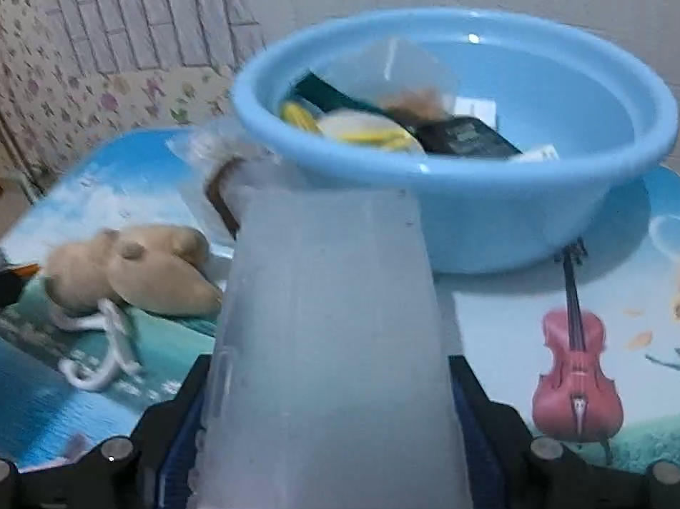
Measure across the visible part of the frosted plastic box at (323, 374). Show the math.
Real span ~ 6.0 cm
Edge pixels: (209, 374), (448, 374)
Span in the image = 448 - 209 = 239 px
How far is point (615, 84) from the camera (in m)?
0.227
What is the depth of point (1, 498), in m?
0.052
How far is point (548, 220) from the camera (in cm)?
18.0
